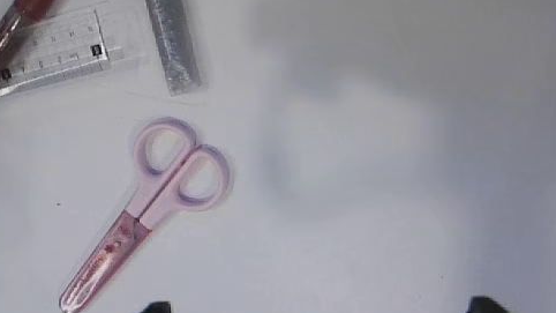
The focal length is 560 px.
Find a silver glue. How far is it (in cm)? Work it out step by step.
Location: (165, 16)
Opposite edges: (150, 19), (184, 10)
Apparent size = √((184 - 150)² + (19 - 10)²) = 35 px
Physical size ≈ 1.8 cm
Distance from the camera = focal length × physical size / apparent size = 560 × 1.8 / 35 = 28.8 cm
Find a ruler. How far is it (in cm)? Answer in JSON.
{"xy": [30, 57], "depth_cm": 28.8}
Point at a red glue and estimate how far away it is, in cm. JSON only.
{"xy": [7, 35], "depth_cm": 28.8}
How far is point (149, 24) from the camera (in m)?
0.29
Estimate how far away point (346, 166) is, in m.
0.29
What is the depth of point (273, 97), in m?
0.29
